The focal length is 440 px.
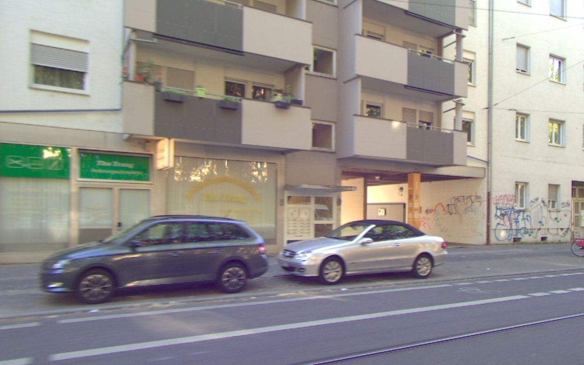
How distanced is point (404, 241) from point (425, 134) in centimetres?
787

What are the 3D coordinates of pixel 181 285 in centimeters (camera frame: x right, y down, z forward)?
(-232, 210, 941)

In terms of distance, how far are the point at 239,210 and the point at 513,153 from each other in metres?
14.9

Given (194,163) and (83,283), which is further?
(194,163)

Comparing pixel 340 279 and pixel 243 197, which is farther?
pixel 243 197

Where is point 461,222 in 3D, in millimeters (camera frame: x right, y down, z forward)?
(8711, 1964, 22076)

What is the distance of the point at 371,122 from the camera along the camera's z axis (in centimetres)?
1626

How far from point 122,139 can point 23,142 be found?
2.49m

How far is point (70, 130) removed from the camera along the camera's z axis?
517 inches

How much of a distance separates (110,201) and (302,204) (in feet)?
21.4

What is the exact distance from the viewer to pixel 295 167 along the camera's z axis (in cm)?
1650

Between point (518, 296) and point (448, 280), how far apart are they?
88.5 inches

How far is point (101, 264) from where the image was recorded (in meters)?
7.73

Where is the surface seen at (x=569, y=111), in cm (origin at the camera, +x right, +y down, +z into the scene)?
(1582, -387, 2443)

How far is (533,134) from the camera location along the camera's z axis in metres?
22.9

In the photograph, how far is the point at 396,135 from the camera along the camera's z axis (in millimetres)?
16822

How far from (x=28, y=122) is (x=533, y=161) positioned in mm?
22446

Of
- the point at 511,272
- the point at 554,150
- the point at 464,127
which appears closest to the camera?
the point at 511,272

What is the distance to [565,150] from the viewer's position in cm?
2411

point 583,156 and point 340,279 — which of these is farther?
point 583,156

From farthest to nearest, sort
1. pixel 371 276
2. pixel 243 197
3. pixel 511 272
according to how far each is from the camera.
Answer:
pixel 243 197 → pixel 511 272 → pixel 371 276

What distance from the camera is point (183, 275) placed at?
8.43 m

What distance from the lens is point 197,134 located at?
43.5 feet
